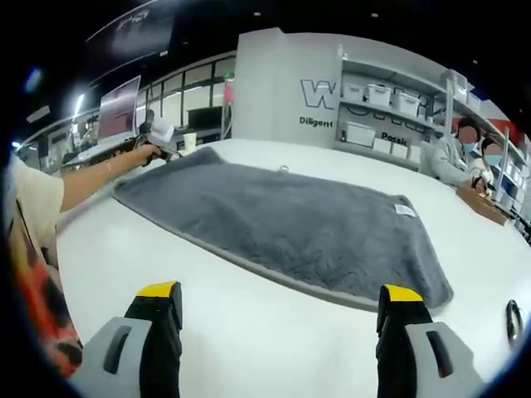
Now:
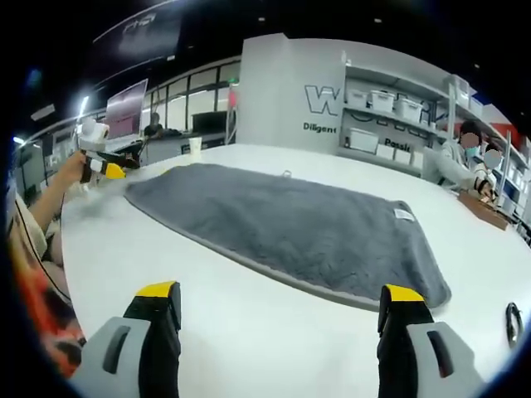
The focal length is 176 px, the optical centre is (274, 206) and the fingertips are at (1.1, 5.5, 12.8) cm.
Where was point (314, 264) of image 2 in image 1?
[311, 263]
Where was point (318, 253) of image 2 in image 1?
[315, 251]
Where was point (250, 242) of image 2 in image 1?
[244, 241]
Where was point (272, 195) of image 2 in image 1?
[268, 191]
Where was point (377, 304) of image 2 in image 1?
[375, 304]
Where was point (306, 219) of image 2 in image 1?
[303, 216]
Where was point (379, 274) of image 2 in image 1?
[379, 273]
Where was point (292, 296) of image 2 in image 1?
[288, 296]
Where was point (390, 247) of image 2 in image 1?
[390, 244]
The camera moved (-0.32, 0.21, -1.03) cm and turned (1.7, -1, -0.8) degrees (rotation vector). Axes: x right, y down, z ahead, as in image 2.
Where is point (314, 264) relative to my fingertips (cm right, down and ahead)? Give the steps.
In image 1: (311, 263)
Lens distortion: small
Corrected for the turn = (311, 263) rotated by (-1.7, 1, 0.8) degrees = (314, 270)
Parallax in y = 270 - 264 = 6 px, too small to triangulate
Estimated depth ~ 19.4 cm
Right of the camera ~ 4.7 cm
Down from the camera ~ 6.8 cm
From the fingertips = (right, down, depth) - fingertips = (4.7, 6.8, 19.4) - (1.1, 5.5, 12.8) = (3.6, 1.3, 6.6) cm
Between the fingers? no
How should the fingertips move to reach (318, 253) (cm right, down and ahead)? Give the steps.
In image 1: (315, 251)
Lens distortion: small
Corrected for the turn = (315, 251) rotated by (-1.7, 1, 0.8) degrees = (318, 257)
Parallax in y = 257 - 253 = 4 px, too small to triangulate
Estimated depth ~ 21.3 cm
Right of the camera ~ 5.5 cm
Down from the camera ~ 5.9 cm
From the fingertips = (right, down, depth) - fingertips = (5.5, 5.9, 21.3) - (1.1, 5.5, 12.8) = (4.4, 0.4, 8.5) cm
Between the fingers? no
